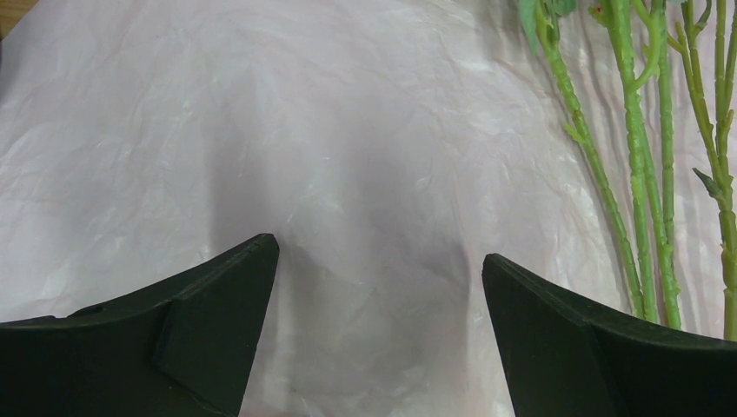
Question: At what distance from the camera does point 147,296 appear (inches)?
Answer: Roughly 3.7 in from the viewpoint.

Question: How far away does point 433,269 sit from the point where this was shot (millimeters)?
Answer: 170 mm or so.

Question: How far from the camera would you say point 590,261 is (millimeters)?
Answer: It's roughly 185 mm from the lens.

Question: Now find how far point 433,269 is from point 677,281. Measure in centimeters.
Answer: About 13.4 cm apart.

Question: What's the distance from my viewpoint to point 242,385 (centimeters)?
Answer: 12.1 cm.

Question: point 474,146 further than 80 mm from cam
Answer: Yes.

